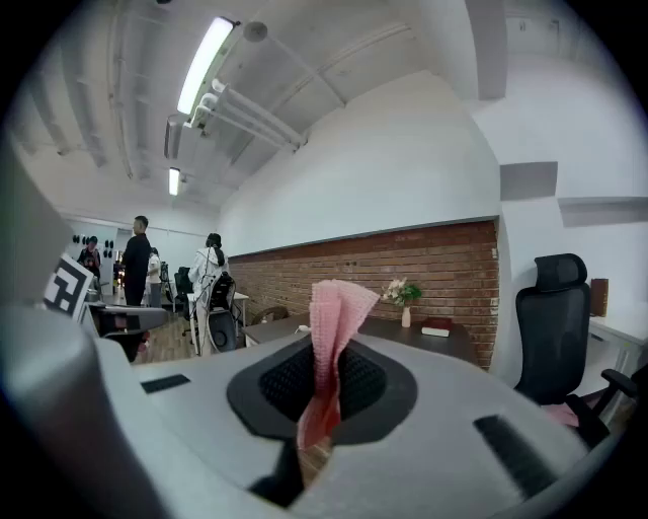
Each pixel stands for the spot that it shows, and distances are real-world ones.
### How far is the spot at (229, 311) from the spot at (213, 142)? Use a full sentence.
A string stretched from the spot at (229, 311) to the spot at (213, 142) would measure 2.38 m.

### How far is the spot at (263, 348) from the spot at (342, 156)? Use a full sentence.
A string stretched from the spot at (263, 348) to the spot at (342, 156) would measure 1.61 m.

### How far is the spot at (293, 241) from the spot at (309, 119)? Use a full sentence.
A string stretched from the spot at (293, 241) to the spot at (309, 119) would measure 1.67 m.

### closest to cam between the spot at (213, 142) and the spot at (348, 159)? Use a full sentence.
The nearer to the camera, of the spot at (213, 142) and the spot at (348, 159), is the spot at (348, 159).

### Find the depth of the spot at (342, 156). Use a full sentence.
Looking through the camera, the spot at (342, 156) is about 1.32 m away.

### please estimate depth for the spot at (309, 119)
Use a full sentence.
The distance between the lens and the spot at (309, 119) is 1.62 m.

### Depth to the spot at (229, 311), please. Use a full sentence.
From the lens, the spot at (229, 311) is about 1.38 m away.

